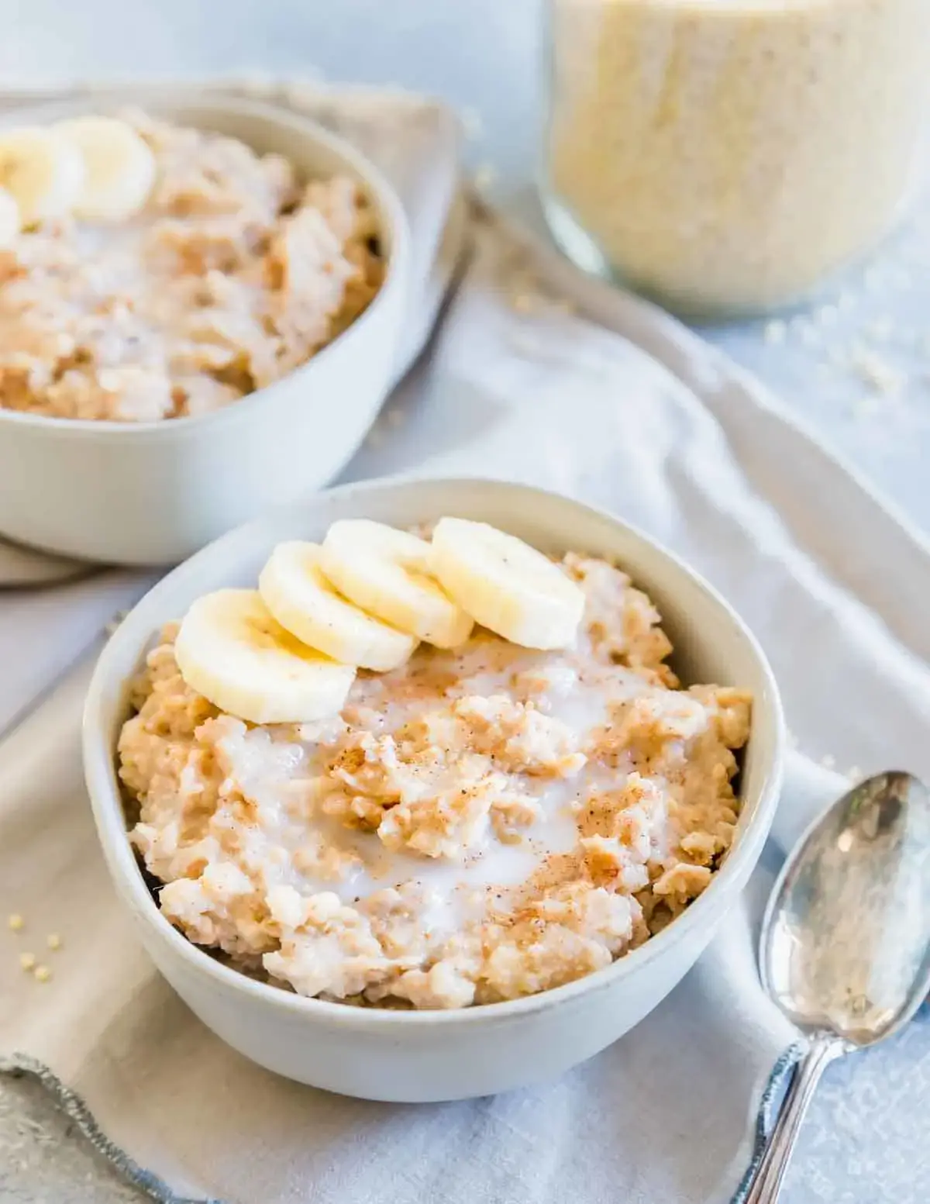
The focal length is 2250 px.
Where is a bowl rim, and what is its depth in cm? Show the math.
Pixel: (419, 1018)
Endpoints: (101, 844), (780, 767)
Apparent span = √((780 − 101)² + (844 − 767)²) = 683 px
Physical span ≈ 12.7 cm
Depth = focal length × physical span / apparent span = 2250 × 12.7 / 683 = 41.8 cm
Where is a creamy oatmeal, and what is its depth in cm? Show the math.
Pixel: (446, 810)
Endpoints: (142, 859), (734, 767)
Apparent span = √((734 − 142)² + (859 − 767)²) = 599 px
Physical span ≈ 11.6 cm
Depth = focal length × physical span / apparent span = 2250 × 11.6 / 599 = 43.6 cm
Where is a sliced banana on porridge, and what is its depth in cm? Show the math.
Pixel: (256, 662)
Endpoints: (182, 622), (341, 708)
Apparent span = √((341 − 182)² + (708 − 622)²) = 181 px
Physical span ≈ 3.6 cm
Depth = focal length × physical span / apparent span = 2250 × 3.6 / 181 = 44.8 cm
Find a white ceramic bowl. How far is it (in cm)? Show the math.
Pixel: (479, 1029)
Endpoints: (282, 1073), (628, 529)
Apparent span = √((628 − 282)² + (1073 − 529)²) = 645 px
Physical span ≈ 12.1 cm
Depth = focal length × physical span / apparent span = 2250 × 12.1 / 645 = 42.2 cm
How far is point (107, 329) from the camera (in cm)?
51.6
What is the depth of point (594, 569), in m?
0.478
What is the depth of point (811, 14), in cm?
53.2
